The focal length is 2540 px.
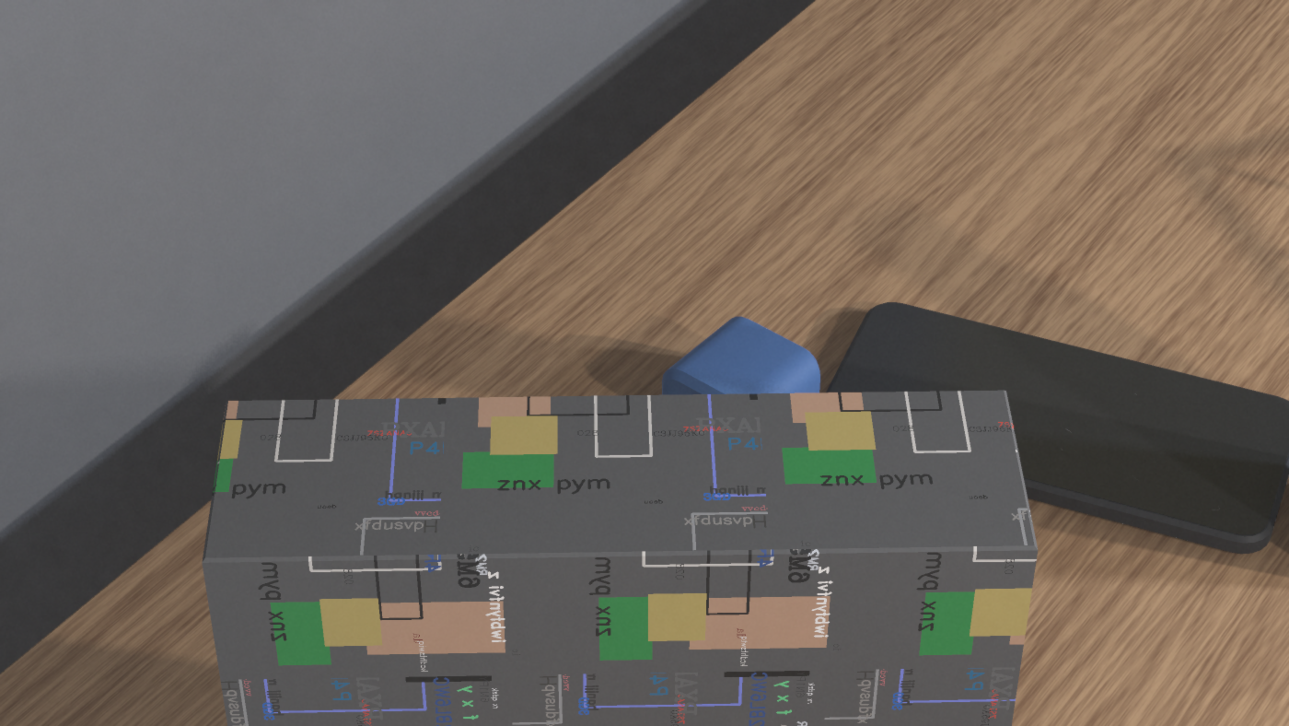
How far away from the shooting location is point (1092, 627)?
0.803 meters

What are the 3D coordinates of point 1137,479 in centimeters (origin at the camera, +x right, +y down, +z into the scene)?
(16.4, 3.9, 84.2)

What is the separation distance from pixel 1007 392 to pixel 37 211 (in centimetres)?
33.2

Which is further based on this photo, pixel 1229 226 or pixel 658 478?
pixel 1229 226

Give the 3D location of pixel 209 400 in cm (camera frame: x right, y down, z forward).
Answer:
(-16.2, 1.4, 94.6)

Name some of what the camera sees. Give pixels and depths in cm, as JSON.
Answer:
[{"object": "phone", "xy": [1097, 424], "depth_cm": 86.2}]

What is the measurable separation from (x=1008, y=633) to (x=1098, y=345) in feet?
0.974

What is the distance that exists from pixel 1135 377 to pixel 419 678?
1.128 feet

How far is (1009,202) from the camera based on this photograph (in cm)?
96.9

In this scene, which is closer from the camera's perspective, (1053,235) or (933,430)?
(933,430)

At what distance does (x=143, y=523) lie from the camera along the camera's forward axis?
0.942m

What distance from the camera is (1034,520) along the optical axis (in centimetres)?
83.9

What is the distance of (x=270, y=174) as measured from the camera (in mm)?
923

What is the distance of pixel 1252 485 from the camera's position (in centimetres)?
84.0

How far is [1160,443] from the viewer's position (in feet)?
2.805

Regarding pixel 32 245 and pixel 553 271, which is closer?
pixel 32 245

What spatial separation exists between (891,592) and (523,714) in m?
0.100

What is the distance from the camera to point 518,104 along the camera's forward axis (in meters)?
1.047
